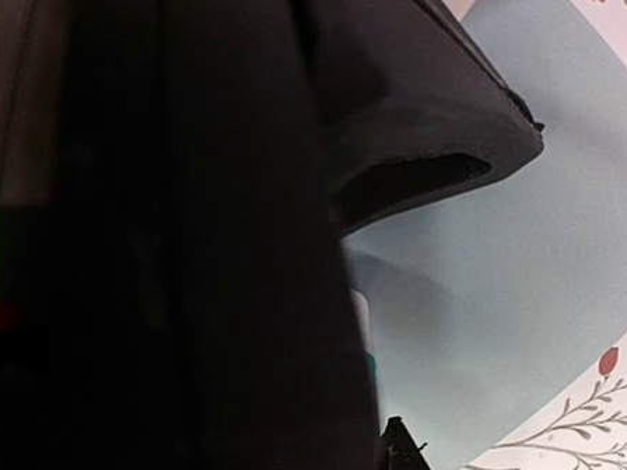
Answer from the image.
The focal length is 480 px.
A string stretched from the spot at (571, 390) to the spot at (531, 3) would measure 105 mm.
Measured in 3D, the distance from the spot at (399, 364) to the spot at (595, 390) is 61 mm.
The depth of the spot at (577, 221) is 106 mm.
